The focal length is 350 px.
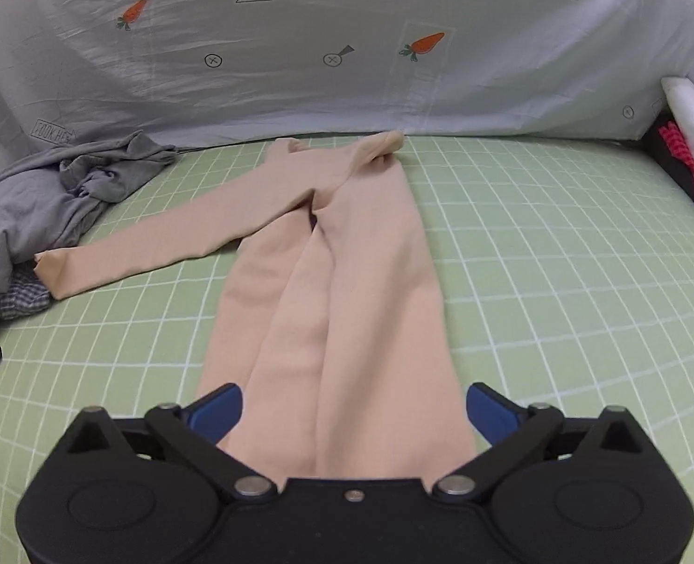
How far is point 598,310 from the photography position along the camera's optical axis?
250 millimetres

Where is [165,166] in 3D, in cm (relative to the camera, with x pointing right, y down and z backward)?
(-31.7, -20.4, -52.6)

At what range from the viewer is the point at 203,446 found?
0.065m

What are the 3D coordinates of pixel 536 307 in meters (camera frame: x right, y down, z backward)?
(0.157, 0.020, -0.259)

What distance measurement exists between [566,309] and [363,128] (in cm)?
41.4

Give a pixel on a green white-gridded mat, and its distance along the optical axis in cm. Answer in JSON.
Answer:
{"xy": [560, 265], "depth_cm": 29.2}

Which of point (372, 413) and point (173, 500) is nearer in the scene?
point (173, 500)

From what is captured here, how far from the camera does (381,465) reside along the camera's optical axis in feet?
0.593

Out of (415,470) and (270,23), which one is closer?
(415,470)

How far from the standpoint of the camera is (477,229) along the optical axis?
0.336 metres

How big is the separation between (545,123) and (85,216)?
2.441 ft

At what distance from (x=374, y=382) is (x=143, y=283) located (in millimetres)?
256

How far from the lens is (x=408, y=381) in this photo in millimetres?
220

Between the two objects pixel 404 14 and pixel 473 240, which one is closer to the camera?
pixel 473 240

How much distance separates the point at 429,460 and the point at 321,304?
137 mm

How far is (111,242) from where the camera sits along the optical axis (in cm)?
37.6

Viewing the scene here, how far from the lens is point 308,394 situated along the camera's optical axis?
0.215 metres

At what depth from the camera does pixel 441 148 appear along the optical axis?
18.85 inches
